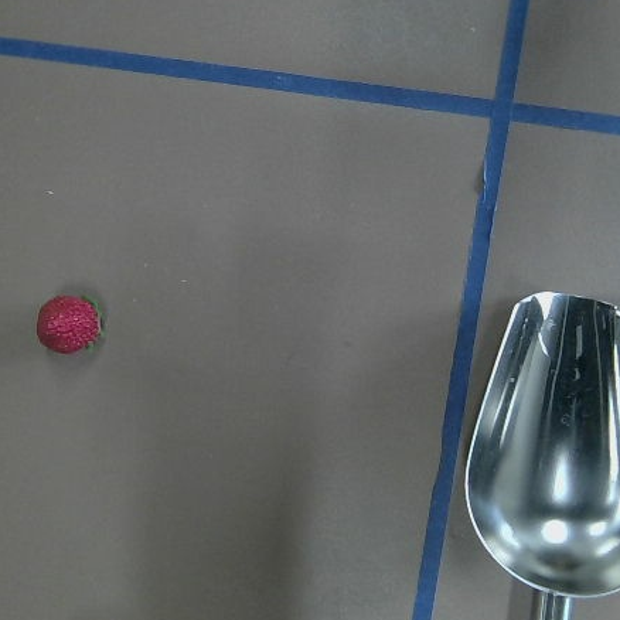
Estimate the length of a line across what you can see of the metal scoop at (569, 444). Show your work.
Real size ≈ 16.3 cm
Edges: (569, 296), (569, 617)
Size in pixels = 617 - 296 = 321 px
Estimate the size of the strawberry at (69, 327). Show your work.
Real size ≈ 3.0 cm
Edges: (69, 296), (69, 353)
Size in pixels = 353 - 296 = 57 px
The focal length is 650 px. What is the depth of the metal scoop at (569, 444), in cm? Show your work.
Distance = focal length · real size / size in pixels = 650 · 16.3 / 321 = 33.0 cm
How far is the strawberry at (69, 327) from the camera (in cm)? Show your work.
Distance = focal length · real size / size in pixels = 650 · 3.0 / 57 = 34.2 cm
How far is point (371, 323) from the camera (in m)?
0.355
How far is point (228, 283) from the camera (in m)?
0.360
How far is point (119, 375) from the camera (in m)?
0.363
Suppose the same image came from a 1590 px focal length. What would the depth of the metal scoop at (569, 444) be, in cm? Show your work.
Distance = focal length · real size / size in pixels = 1590 · 16.3 / 321 = 80.7 cm
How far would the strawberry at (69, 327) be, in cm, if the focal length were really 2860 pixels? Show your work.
Distance = focal length · real size / size in pixels = 2860 · 3.0 / 57 = 150.5 cm
